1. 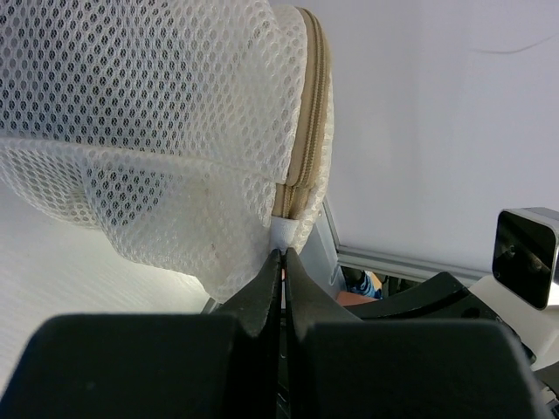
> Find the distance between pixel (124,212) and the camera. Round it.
6 inches.
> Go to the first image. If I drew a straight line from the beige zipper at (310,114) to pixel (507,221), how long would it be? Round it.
5 inches.
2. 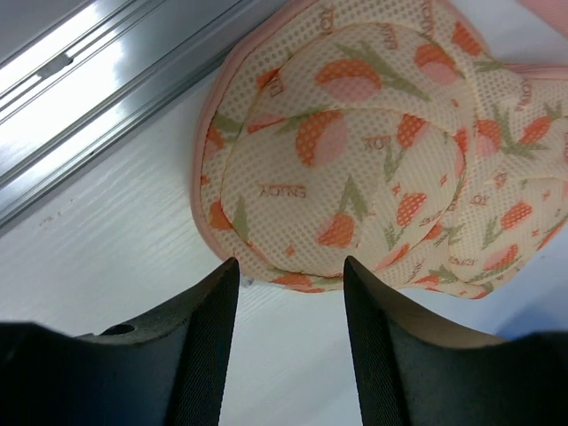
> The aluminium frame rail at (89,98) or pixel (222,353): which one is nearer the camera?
Pixel (222,353).
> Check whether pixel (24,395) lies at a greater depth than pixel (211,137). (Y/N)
N.
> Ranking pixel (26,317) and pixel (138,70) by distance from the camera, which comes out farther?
Pixel (26,317).
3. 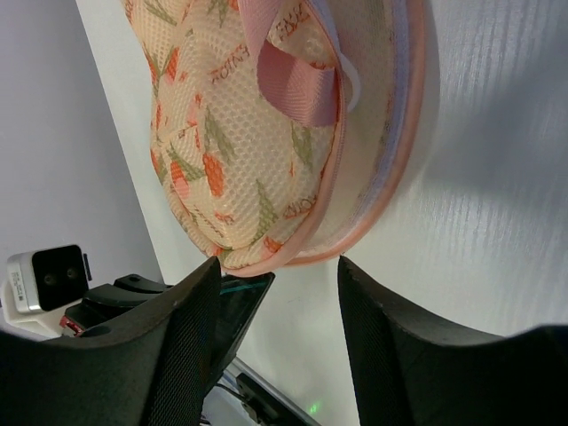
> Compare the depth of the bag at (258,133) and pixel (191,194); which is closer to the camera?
The bag at (258,133).
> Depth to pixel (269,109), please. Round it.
5 inches.
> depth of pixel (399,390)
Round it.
3 inches.
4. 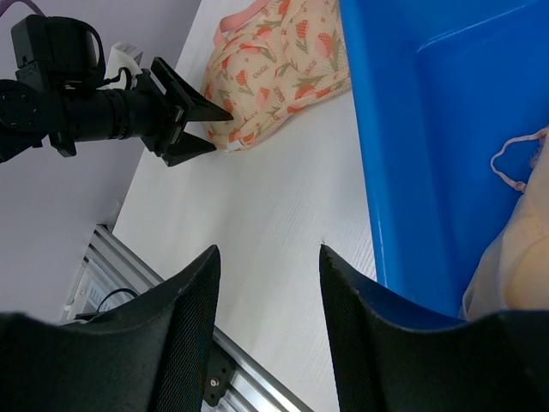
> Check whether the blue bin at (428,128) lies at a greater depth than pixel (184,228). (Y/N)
N.
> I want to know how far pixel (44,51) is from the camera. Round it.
13 inches.
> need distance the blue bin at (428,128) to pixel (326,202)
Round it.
5 inches.
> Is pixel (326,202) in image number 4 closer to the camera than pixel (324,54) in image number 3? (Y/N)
N.
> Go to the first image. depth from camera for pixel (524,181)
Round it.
17 inches.
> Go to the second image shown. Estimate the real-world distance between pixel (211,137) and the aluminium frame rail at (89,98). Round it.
2 inches.
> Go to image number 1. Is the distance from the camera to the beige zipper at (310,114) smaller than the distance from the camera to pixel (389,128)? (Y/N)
Y.
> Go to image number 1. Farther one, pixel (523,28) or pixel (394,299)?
Pixel (523,28).
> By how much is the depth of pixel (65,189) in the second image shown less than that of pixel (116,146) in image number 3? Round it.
11 inches.
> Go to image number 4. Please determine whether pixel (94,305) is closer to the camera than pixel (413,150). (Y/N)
N.
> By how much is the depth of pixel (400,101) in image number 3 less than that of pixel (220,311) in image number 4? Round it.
13 inches.
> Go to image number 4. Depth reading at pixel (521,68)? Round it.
12 inches.
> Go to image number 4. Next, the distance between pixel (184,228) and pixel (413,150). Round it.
14 inches.
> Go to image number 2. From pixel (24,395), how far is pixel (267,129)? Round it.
5 inches.
